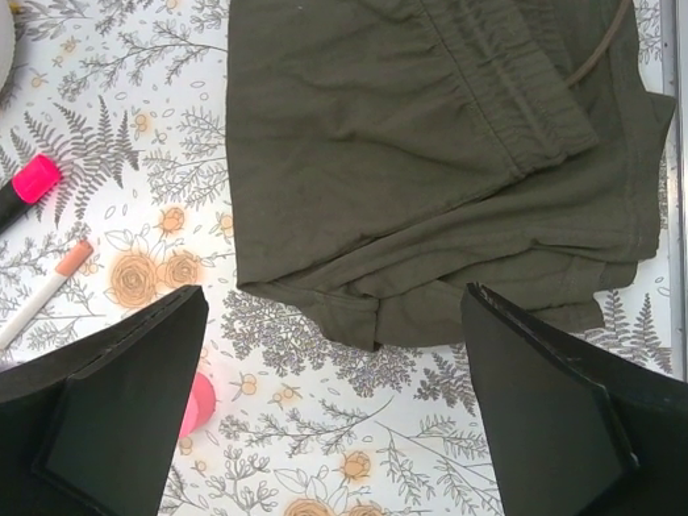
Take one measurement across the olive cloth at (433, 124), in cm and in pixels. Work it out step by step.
Actual size: about 28.6 cm
Endpoints: (226, 142), (673, 104)
Size in pixels = sqrt((673 - 226)^2 + (142 - 104)^2) = 449 px
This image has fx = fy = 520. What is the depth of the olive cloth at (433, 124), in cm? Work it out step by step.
Distance from the camera = focal length * actual size / size in pixels = 520 * 28.6 / 449 = 33.1 cm
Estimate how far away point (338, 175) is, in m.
0.344
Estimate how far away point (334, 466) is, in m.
0.355
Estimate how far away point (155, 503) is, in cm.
11.1
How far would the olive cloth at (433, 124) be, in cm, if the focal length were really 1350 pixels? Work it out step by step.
Distance from the camera = focal length * actual size / size in pixels = 1350 * 28.6 / 449 = 86.0 cm
